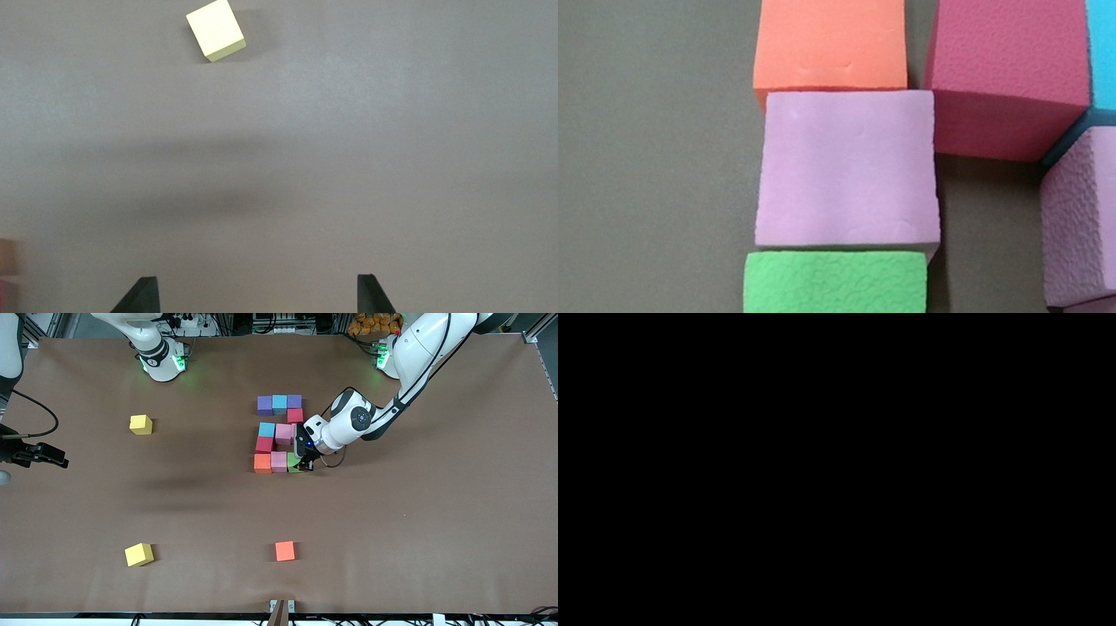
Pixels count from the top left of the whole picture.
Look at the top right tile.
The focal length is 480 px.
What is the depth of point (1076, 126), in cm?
19.3
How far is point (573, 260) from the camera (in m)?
0.218
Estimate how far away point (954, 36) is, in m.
0.190
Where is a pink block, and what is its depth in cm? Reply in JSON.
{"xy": [846, 166], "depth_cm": 17.0}
